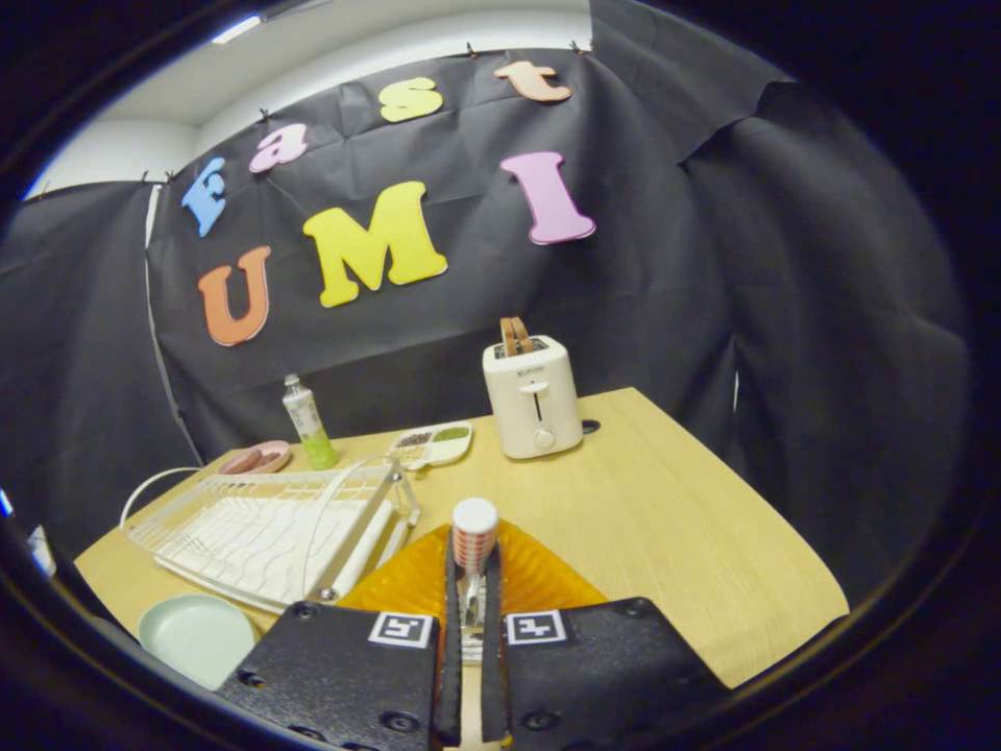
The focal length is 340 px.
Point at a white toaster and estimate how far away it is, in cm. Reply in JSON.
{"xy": [529, 379], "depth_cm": 42.7}
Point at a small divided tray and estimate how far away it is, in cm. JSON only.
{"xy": [431, 444], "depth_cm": 58.3}
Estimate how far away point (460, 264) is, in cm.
73.3
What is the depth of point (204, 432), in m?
0.919
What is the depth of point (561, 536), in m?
0.286
